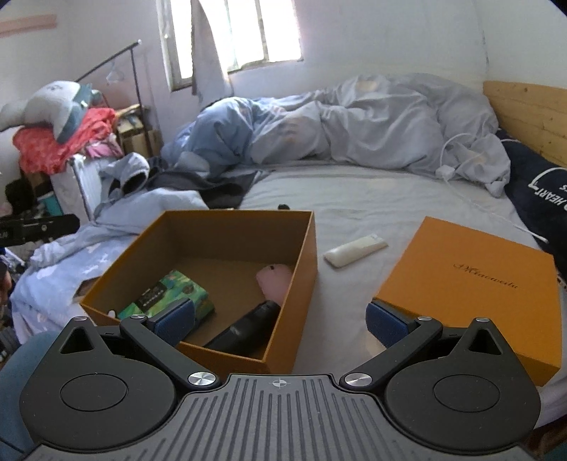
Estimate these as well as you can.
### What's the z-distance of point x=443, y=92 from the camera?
Somewhere near 80.8 cm.

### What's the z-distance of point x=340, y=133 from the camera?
Somewhere near 87.7 cm.

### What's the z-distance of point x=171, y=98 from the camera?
Somewhere near 137.7 cm.

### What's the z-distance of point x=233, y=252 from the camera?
Somewhere near 44.4 cm.

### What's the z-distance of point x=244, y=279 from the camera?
Somewhere near 41.2 cm.

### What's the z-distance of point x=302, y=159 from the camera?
Somewhere near 93.2 cm.

